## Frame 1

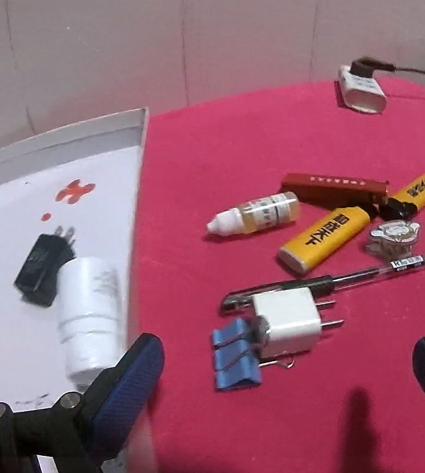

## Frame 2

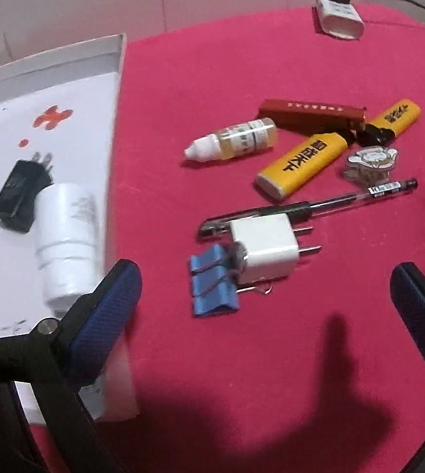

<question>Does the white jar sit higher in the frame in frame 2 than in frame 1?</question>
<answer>Yes</answer>
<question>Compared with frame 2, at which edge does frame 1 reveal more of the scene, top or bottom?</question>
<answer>Top</answer>
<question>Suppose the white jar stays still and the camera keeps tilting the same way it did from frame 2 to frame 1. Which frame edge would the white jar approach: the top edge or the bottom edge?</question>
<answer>The bottom edge</answer>
